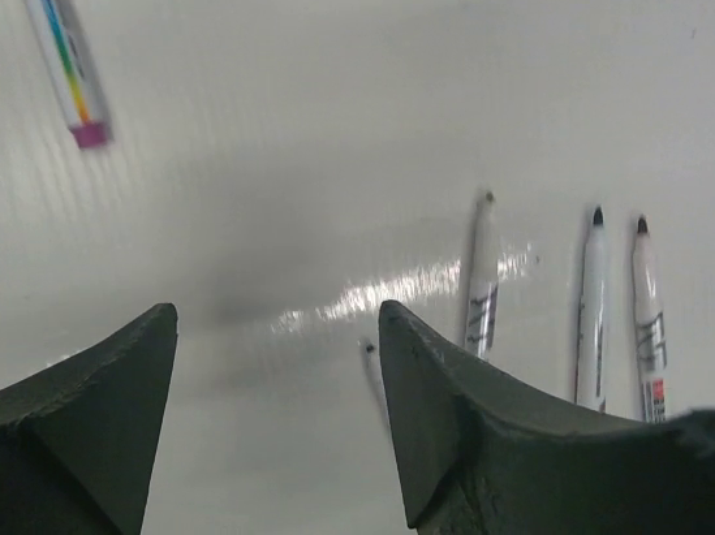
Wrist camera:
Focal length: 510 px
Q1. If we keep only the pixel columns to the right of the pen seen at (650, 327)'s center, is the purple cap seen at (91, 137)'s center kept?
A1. no

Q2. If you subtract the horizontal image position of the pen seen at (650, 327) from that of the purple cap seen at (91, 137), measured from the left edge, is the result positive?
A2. no

